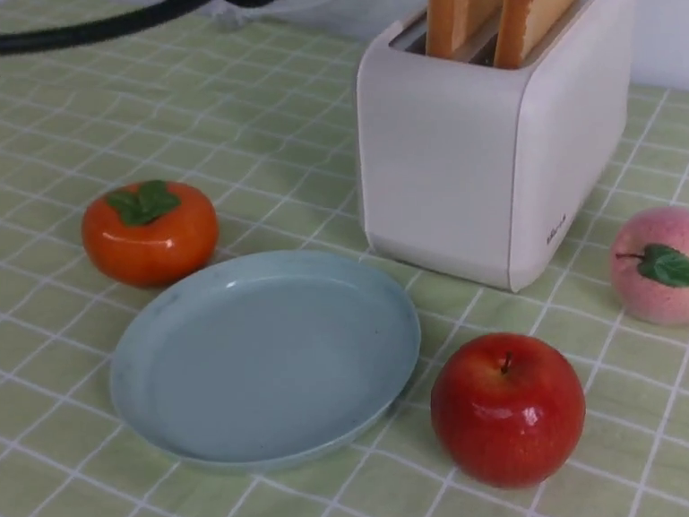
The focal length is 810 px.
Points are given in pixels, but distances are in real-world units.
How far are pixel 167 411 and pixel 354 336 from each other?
0.401 ft

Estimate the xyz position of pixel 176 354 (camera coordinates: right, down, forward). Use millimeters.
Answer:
(-107, 62, 540)

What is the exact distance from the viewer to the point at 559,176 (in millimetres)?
496

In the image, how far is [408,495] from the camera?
435mm

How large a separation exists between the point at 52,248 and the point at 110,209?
0.100 m

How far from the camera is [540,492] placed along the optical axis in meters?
0.424

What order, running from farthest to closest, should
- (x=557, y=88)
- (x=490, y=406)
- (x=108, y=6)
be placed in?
(x=108, y=6)
(x=557, y=88)
(x=490, y=406)

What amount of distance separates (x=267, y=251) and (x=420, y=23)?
0.676 feet

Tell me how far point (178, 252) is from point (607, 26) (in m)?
0.323

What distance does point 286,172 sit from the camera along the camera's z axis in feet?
2.321

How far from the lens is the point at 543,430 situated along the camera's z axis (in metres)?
0.386

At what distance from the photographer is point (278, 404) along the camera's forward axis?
19.51 inches

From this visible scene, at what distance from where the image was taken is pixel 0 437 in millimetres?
509

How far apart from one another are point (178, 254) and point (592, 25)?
1.027 feet

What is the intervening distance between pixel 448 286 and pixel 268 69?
1.347 ft

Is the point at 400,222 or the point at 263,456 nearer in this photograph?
the point at 263,456

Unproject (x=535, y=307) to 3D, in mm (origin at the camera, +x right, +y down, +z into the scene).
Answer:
(128, 33, 535)

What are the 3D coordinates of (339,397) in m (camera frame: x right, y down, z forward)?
(-0.003, 0.084, 0.493)

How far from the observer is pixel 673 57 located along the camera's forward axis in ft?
2.473

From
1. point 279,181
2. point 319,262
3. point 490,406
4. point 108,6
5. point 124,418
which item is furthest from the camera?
point 108,6

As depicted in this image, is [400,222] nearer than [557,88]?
No

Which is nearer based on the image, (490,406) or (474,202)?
(490,406)

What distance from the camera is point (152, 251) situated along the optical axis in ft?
1.868
